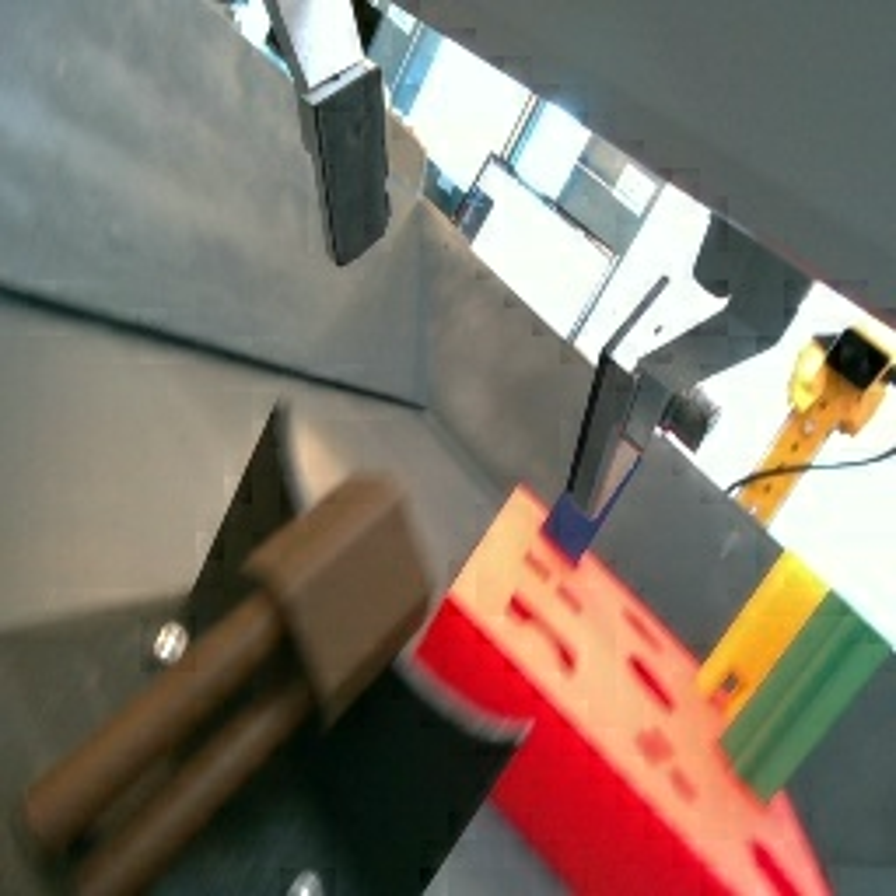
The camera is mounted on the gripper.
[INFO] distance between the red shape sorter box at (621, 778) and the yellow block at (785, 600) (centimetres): 21
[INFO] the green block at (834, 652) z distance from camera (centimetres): 30
